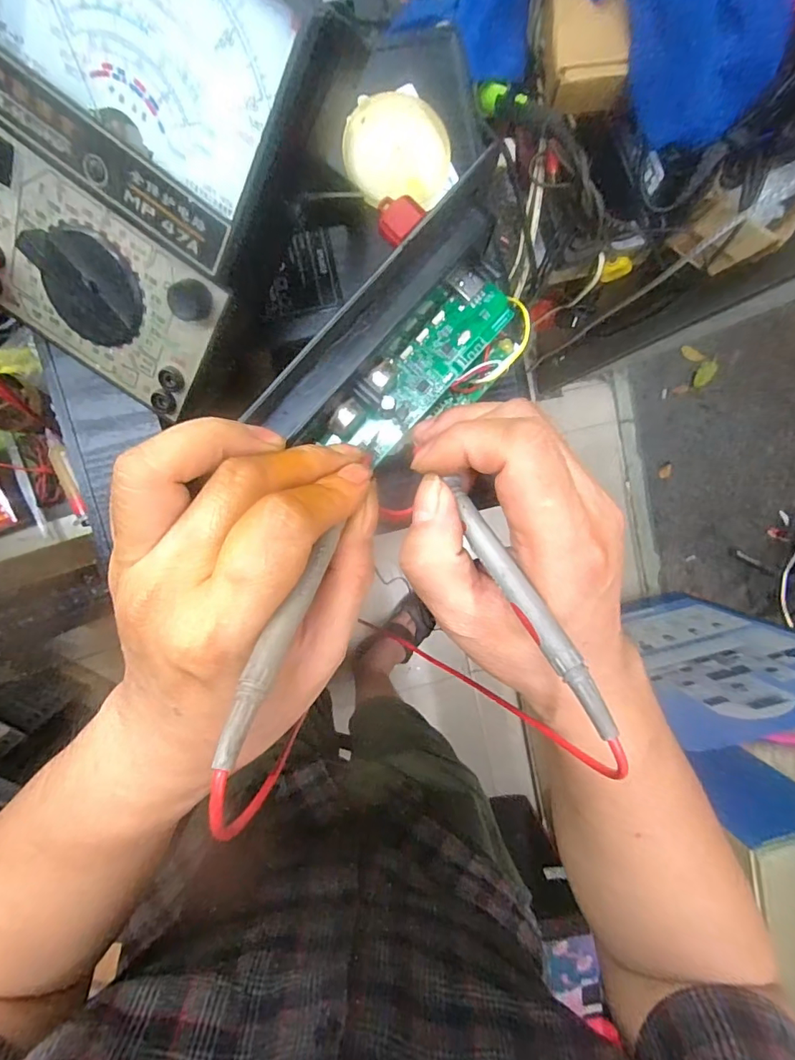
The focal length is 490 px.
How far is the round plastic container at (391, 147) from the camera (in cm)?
26.1
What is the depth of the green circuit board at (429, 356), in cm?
21.6
